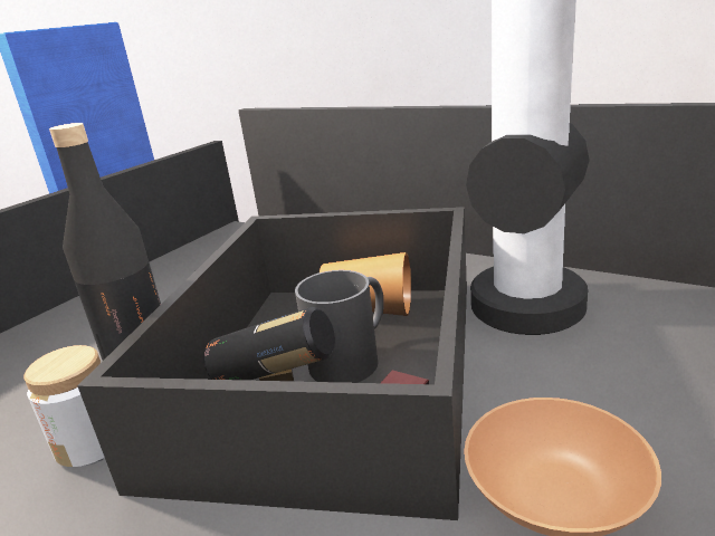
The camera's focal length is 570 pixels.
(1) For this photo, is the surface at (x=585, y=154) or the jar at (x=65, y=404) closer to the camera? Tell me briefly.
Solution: The jar at (x=65, y=404) sits closer.
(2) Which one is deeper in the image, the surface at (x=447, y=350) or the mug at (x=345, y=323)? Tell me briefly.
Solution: Looks like the mug at (x=345, y=323).
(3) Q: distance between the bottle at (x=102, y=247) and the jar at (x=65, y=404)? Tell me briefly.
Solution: I'd say 0.152 m.
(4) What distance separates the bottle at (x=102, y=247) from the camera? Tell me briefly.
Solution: 0.559 m from the camera.
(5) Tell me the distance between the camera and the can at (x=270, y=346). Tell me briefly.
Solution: The camera is 0.550 m from the can at (x=270, y=346).
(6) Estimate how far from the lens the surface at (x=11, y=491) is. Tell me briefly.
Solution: Around 0.529 m.
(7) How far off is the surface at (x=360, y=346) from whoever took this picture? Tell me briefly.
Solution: About 0.606 m.
